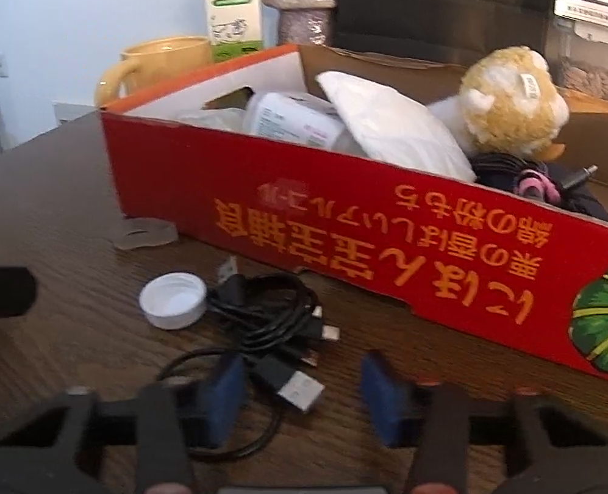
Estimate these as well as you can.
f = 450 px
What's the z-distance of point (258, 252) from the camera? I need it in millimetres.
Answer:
approx. 227 millimetres
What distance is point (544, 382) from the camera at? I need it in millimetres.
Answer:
approx. 162 millimetres
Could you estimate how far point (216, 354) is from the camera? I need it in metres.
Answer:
approx. 0.18 metres
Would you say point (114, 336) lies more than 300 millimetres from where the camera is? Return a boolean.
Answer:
false
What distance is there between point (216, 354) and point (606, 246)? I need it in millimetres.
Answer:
approx. 156 millimetres
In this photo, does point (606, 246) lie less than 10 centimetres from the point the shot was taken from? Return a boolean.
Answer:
false
